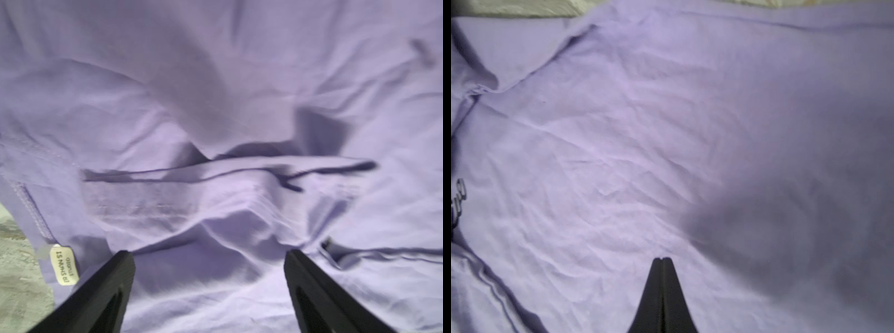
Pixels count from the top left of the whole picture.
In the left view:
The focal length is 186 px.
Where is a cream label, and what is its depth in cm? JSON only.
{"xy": [64, 265], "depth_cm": 16.0}
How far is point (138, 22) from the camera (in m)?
0.10
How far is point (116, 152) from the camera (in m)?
0.12
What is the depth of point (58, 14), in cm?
9.4
